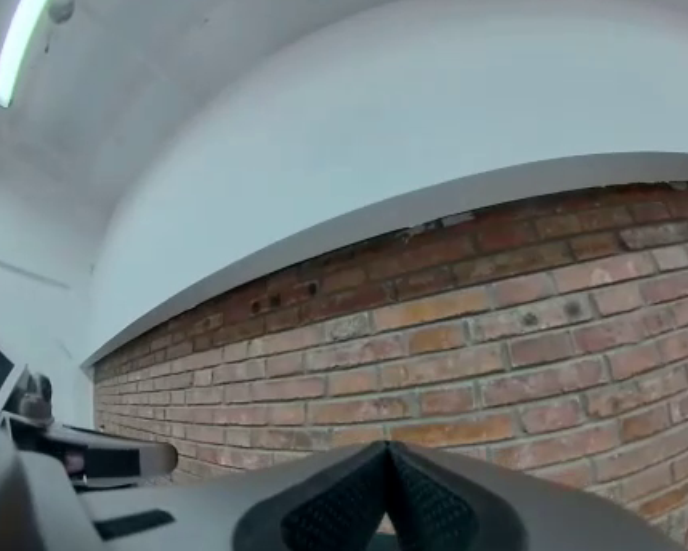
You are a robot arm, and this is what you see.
Query: Guess how far the spot at (307,446) is from the lens.
A) 757 millimetres B) 159 millimetres C) 450 millimetres D) 268 millimetres
Result: C)
Query: Estimate depth: the spot at (513,168).
A) 234 millimetres B) 337 millimetres
Result: B)
Query: Depth to the spot at (420,241), please.
A) 2471 millimetres B) 1127 millimetres C) 514 millimetres
Result: C)
Query: Which one's further back, the spot at (352,273) or the spot at (352,372)?
A) the spot at (352,372) B) the spot at (352,273)
Result: B)
Query: depth of the spot at (299,330)
A) 281 millimetres B) 577 millimetres
Result: B)
Query: Say the depth of the spot at (582,372).
A) 85 millimetres B) 468 millimetres C) 150 millimetres D) 265 millimetres
Result: D)
Query: Tell me the distance between the spot at (307,446) and the spot at (352,372).
A) 201 millimetres B) 343 millimetres C) 1003 millimetres D) 587 millimetres
Result: A)
